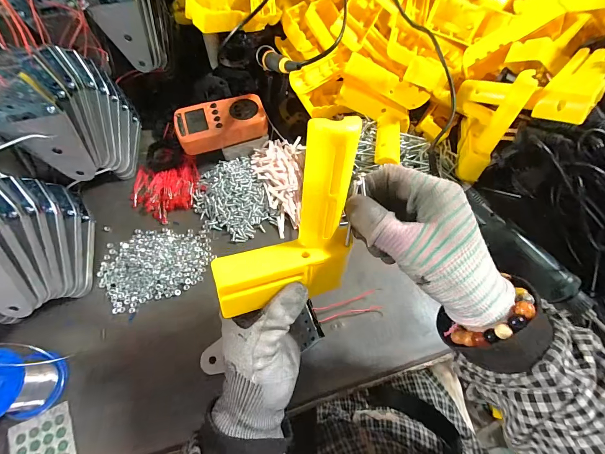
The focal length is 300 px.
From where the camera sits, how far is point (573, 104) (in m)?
0.324

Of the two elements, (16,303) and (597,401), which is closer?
(597,401)

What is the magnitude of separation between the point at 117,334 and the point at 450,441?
44.7 cm

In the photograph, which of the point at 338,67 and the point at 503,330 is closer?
the point at 503,330

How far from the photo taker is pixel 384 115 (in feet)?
1.417

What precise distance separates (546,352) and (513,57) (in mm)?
370

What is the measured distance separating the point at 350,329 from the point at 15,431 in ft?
1.251

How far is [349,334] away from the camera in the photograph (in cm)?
36.3

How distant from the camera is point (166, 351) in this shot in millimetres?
359

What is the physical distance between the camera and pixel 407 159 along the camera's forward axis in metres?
0.442

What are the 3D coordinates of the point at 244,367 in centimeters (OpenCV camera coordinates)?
(-4.3, 10.6, 22.4)

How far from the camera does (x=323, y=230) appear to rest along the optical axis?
8.52 inches

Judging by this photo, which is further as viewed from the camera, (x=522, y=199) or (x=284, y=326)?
(x=522, y=199)

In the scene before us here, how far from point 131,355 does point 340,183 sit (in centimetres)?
33.4

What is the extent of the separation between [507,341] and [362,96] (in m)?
0.346

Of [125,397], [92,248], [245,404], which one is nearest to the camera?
[245,404]

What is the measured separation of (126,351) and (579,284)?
55.0cm

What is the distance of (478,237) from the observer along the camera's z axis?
0.199 meters

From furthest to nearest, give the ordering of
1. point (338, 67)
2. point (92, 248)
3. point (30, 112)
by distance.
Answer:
1. point (338, 67)
2. point (92, 248)
3. point (30, 112)

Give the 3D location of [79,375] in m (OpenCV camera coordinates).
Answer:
(-0.256, 0.170, 0.343)

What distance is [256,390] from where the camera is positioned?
0.223 meters

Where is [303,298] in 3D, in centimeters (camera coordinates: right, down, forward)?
(0.1, 5.2, 21.7)

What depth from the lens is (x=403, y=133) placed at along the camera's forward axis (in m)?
0.450
